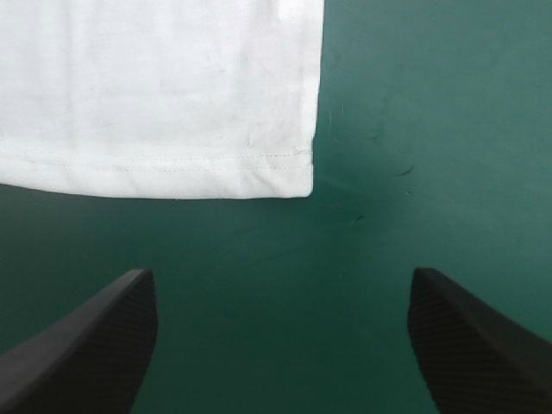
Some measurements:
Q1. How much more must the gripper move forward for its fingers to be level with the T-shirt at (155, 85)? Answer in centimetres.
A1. 11.6

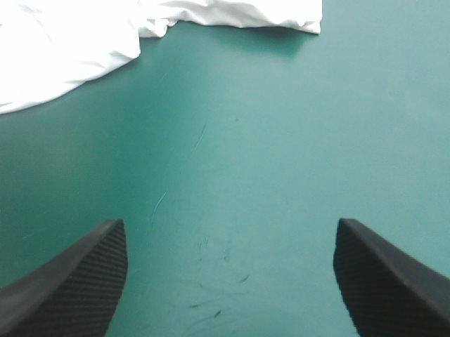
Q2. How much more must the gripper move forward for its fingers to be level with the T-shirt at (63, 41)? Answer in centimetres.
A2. 30.6

